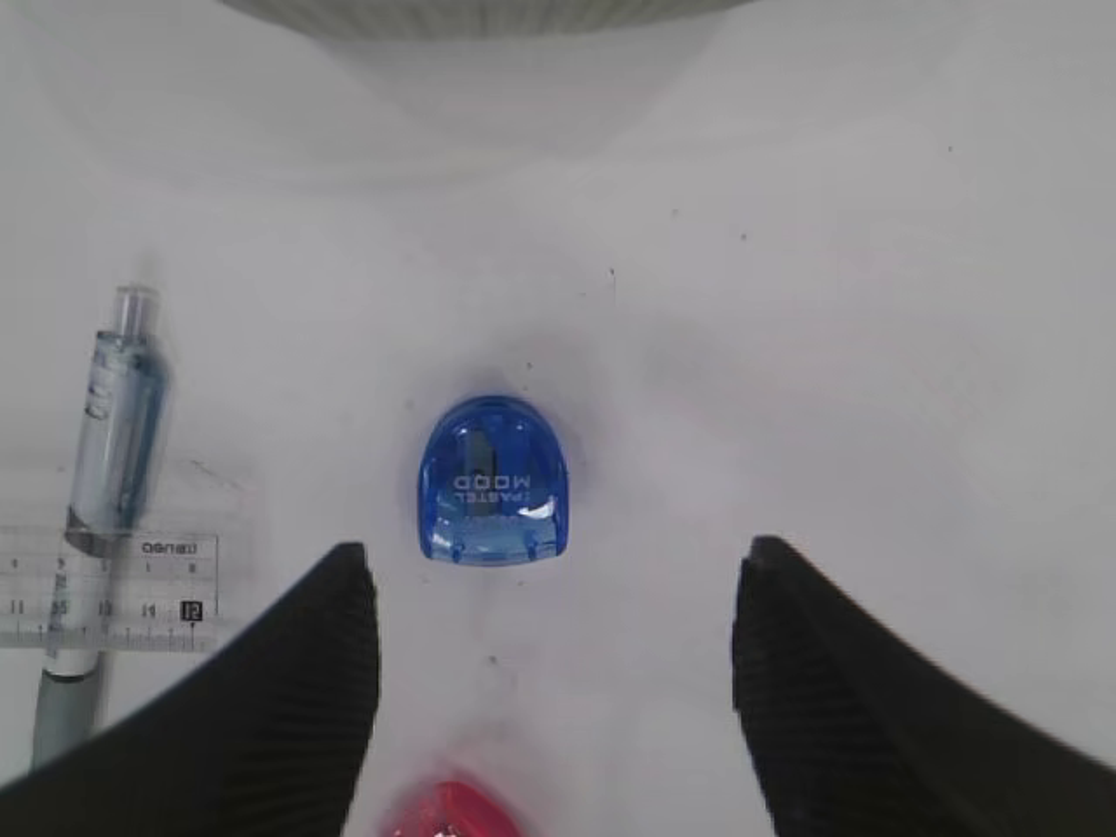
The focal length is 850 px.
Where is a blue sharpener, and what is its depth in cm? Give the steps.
Position in the image: (496, 483)
Endpoints: (493, 396), (493, 565)
Apparent span = 565 - 396 = 169 px
Actual span ≈ 4.1 cm
Depth = focal length × actual span / apparent span = 850 × 4.1 / 169 = 20.6 cm
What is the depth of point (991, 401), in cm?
22.7
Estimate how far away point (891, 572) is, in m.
0.232
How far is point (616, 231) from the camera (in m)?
0.213
